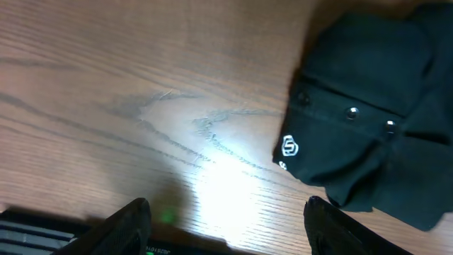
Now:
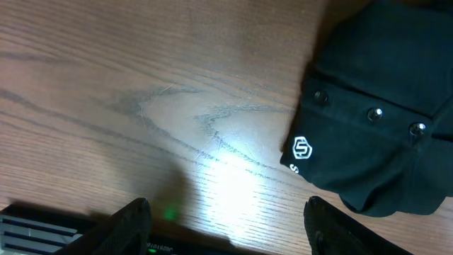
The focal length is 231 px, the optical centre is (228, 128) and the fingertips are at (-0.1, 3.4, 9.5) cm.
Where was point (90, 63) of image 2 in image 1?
[93, 69]
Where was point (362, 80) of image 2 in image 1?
[340, 82]
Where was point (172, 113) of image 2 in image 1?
[171, 117]
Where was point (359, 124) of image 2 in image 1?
[338, 122]
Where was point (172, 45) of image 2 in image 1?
[172, 53]
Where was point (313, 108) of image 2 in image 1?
[297, 108]
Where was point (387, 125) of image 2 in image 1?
[363, 123]
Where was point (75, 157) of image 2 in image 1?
[74, 161]
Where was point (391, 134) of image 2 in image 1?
[366, 131]
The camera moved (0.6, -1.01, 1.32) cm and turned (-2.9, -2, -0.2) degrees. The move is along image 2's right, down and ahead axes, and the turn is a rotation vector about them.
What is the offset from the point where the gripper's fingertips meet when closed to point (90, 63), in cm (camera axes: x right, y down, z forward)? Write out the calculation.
Same point in image 1: (93, 69)
Lens distortion: small
Without the rotation = (93, 69) rotated by (2.9, 2, 0.2) degrees = (102, 57)
Parallax in x = 102 - 90 = 12 px
Pixels from centre = 102 - 228 = -126 px
Depth = (focal length * move right - pixels from centre * move ahead) / parallax = (231 * 0.6 - (-126) * 1.32) / 12 = (138.6 - (-166.32)) / 12 = 304.92 / 12 = 25.4 cm
Right of the camera ≈ -15.4 cm
Down from the camera ≈ -7.2 cm
Offset = (right, down, depth) - fingertips = (-15.4, -7.2, 25.4) - (-0.1, 3.4, 9.5) = (-15.3, -10.6, 15.9) cm
If I closed now, would that point be between the fingertips? no
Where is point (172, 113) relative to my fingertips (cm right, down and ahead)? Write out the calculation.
Same point in image 1: (171, 117)
Lens distortion: small
Without the rotation = (171, 117) rotated by (2.9, 2, 0.2) degrees = (179, 105)
Parallax in y = 105 - 113 = -8 px, too small to triangulate
Estimated depth ≈ 26.2 cm
Right of the camera = (x - centre x) * depth / focal length = (172 - 228) * 26.2 / 231 = -6.4 cm
Down from the camera = (y - centre y) * depth / focal length = (113 - 128) * 26.2 / 231 = -1.7 cm
Offset = (right, down, depth) - fingertips = (-6.4, -1.7, 26.2) - (-0.1, 3.4, 9.5) = (-6.3, -5.1, 16.7) cm
If I closed now, would that point be between the fingertips? no
